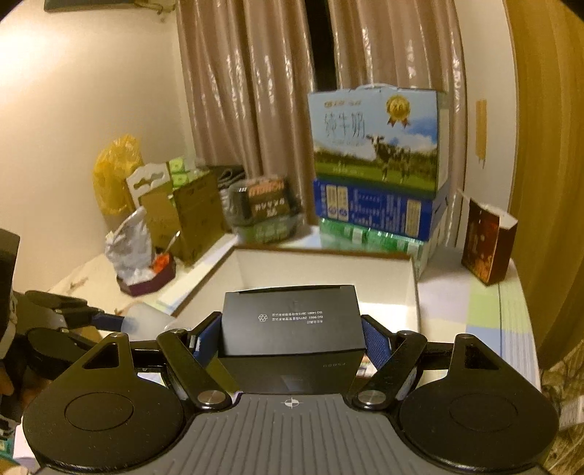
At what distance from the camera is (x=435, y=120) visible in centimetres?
36.8

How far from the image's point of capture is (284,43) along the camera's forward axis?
4.086ft

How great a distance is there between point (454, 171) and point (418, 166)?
1026 mm

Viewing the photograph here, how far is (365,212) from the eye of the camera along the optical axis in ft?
1.842

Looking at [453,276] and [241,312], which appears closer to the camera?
[241,312]

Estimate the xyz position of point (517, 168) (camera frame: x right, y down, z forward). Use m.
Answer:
(0.540, -0.200, 0.458)

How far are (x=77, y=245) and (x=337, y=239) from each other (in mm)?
1624

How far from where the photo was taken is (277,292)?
0.129 m

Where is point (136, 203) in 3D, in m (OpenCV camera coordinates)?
(-0.858, -0.273, 1.325)

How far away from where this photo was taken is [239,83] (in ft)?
4.802

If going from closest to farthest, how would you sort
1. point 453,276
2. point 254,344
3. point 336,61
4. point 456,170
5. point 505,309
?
point 254,344
point 505,309
point 453,276
point 456,170
point 336,61

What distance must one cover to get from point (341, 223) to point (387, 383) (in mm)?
573

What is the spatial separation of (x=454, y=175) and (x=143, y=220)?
158.8 centimetres

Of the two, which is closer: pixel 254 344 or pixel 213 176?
pixel 254 344

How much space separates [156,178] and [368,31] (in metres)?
1.521

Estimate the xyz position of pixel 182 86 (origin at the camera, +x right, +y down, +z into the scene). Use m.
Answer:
(-0.833, -1.274, 1.700)

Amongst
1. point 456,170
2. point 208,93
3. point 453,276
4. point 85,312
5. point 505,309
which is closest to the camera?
point 85,312

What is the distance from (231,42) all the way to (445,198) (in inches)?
63.47

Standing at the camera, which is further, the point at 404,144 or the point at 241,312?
the point at 404,144

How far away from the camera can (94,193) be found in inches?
54.39

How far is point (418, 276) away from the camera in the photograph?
53.7 centimetres

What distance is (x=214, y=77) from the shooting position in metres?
1.551

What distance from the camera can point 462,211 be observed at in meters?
1.270
